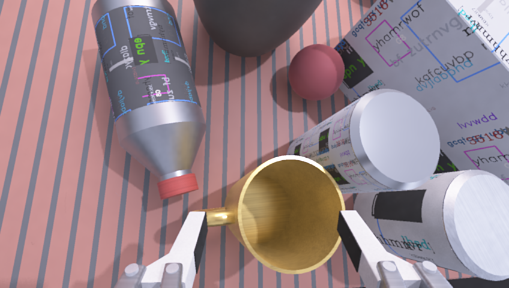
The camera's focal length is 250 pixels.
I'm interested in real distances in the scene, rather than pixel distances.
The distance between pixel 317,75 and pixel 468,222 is 15.9 cm.
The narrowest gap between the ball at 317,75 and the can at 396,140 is 3.0 cm.
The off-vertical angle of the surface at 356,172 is 0°.
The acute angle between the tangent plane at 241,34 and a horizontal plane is 82°.
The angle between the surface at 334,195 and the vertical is 1°.
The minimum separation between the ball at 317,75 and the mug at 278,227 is 8.6 cm.
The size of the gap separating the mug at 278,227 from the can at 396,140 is 0.8 cm.
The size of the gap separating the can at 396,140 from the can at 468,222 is 2.4 cm.
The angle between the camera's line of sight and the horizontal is 72°.
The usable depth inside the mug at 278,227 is 8.9 cm.
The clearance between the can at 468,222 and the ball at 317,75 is 10.2 cm.
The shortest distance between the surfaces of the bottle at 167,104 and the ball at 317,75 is 9.7 cm.
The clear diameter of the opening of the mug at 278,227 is 6.7 cm.
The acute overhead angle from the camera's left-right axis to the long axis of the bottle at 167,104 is 73°.
